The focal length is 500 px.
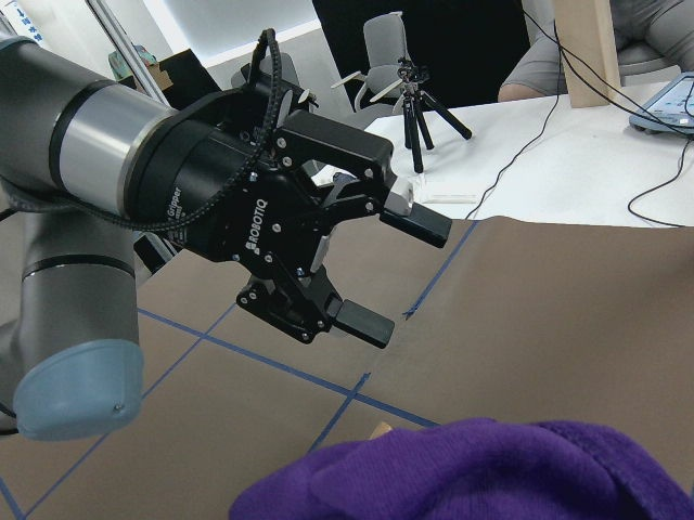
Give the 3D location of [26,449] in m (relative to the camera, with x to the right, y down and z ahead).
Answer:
(-0.600, 0.356, 0.931)

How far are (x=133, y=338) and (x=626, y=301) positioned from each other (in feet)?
1.894

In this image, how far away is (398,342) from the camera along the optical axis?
0.748 metres

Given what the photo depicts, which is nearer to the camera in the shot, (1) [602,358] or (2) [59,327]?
(2) [59,327]

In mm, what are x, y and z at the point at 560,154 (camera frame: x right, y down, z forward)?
(489, -241, 1157)

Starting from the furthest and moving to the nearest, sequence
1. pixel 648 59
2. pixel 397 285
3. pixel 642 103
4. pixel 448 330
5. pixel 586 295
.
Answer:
pixel 648 59 > pixel 642 103 > pixel 397 285 > pixel 448 330 > pixel 586 295

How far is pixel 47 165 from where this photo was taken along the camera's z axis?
29.8 cm

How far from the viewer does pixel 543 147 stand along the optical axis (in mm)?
1207

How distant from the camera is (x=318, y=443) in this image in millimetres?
664

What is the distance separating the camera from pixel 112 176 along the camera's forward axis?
29.0cm

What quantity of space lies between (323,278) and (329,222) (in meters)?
0.067

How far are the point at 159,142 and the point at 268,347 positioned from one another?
623mm

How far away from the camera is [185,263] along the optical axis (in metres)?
1.285

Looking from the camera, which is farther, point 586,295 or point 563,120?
point 563,120

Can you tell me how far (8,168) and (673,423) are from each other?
0.612m

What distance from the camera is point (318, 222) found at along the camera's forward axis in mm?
303

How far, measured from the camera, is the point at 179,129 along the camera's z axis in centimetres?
29.6
